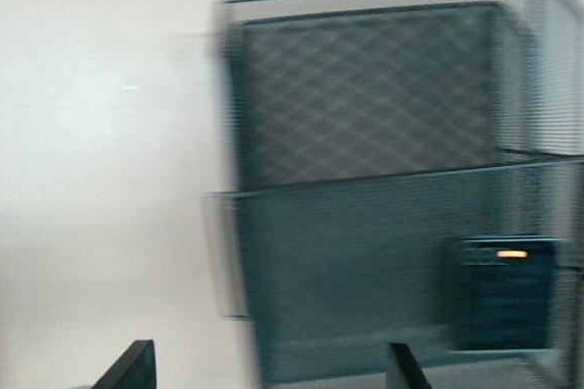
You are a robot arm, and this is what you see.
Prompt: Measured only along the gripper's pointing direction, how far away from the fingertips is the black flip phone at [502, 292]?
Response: 3.9 in.

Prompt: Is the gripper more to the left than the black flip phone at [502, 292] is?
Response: Yes.

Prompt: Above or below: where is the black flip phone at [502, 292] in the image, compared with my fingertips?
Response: Above.

